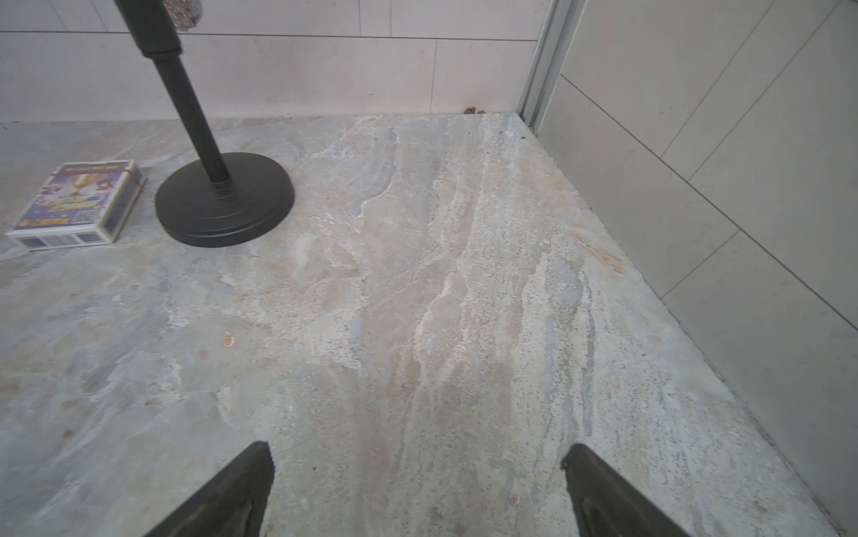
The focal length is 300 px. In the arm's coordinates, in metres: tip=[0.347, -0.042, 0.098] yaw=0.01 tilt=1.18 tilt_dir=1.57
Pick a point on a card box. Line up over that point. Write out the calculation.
Card box: at (76, 199)
Spot straight below the gripper: (408, 502)
Gap right in the image ≈ -0.285 m
Gap up in the image ≈ 0.188 m
Image right, in the arm's axes = (cos(yaw), sin(yaw)) = (cos(0.01), sin(0.01)) = (1.000, 0.010)
Image up, in the arm's axes = (-sin(yaw), cos(yaw)) = (-0.010, 1.000)
Move = gap right · image right + gap up · image up = -0.285 · (1.000, 0.010) + 0.188 · (-0.010, 1.000) = (-0.287, 0.185) m
New position = tip + move = (0.347, -0.042) + (-0.287, 0.185) = (0.060, 0.143) m
Distance to move = √((-0.287)² + 0.185²) = 0.341 m
Lined up before the move (within 0.02 m)? 0.341 ≥ 0.02, so no
